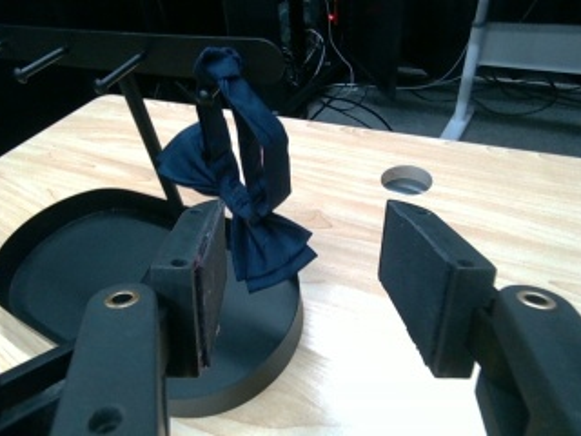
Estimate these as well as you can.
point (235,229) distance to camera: 9.5 inches
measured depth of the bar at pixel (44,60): 9.5 inches
